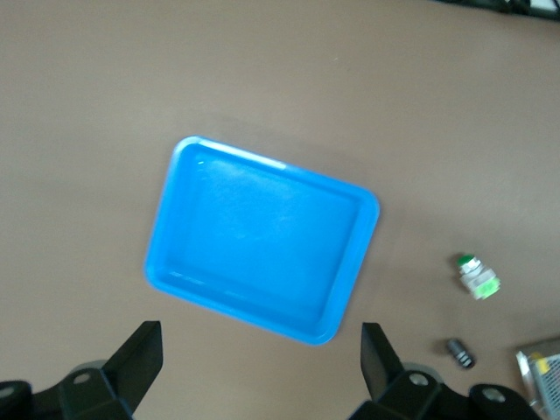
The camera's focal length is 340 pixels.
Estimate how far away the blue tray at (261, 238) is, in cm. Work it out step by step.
Physical span ≈ 33.1 cm
Opposite edges: (159, 207), (357, 273)
Span in pixels = sqrt((357 - 159)^2 + (273 - 207)^2) = 209 px
Distance from the camera = focal length * physical span / span in pixels = 340 * 33.1 / 209 = 53.8 cm
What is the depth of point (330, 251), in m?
0.552
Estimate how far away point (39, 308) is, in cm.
62.4
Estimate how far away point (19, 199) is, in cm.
60.5
